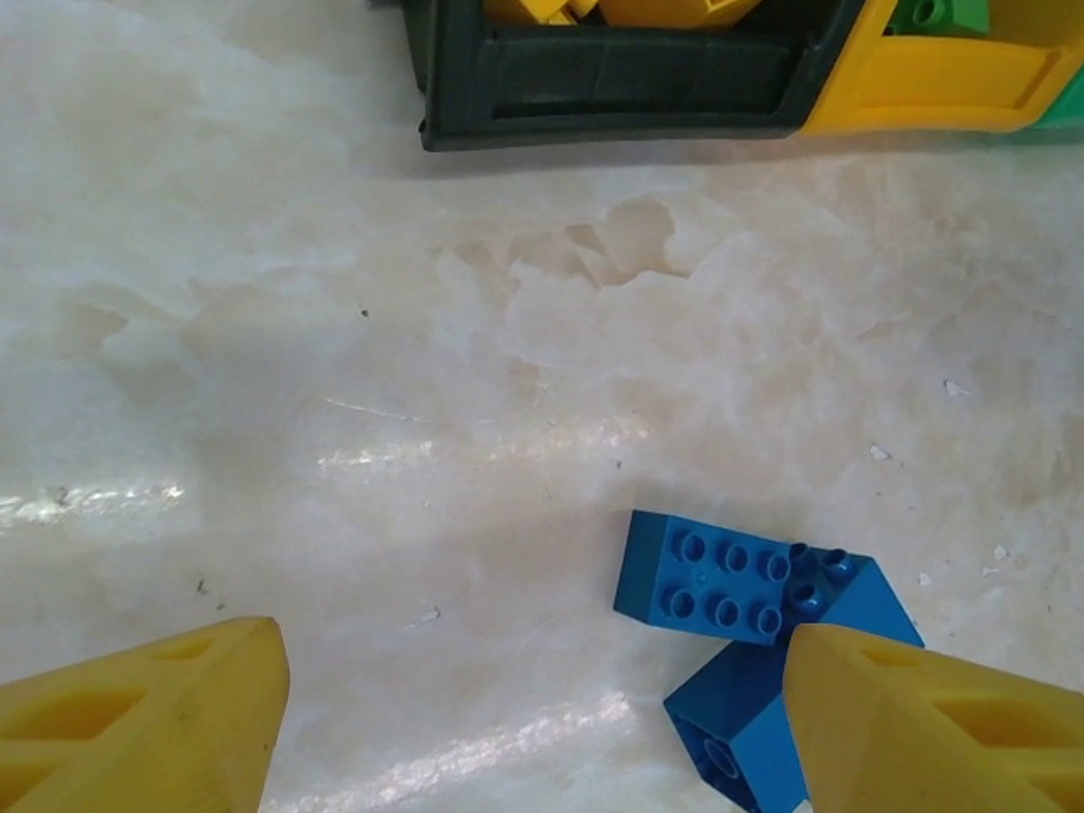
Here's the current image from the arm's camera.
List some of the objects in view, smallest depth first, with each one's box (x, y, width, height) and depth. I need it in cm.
1. black plastic bin: [403, 0, 461, 151], 15.2 cm
2. blue toy brick: [664, 545, 259, 268], 18.9 cm
3. blue toy brick: [613, 512, 178, 133], 19.2 cm
4. yellow plastic bin: [803, 0, 281, 134], 23.2 cm

